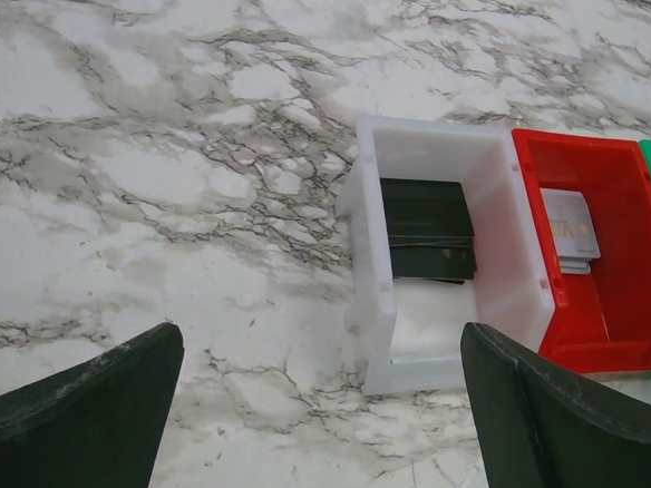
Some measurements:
Horizontal direction the red bin located at (622, 305) must be moved in the image to align with the gripper: left.
From the white bin located at (423, 305), the jaws are off to the left as seen in the photo.
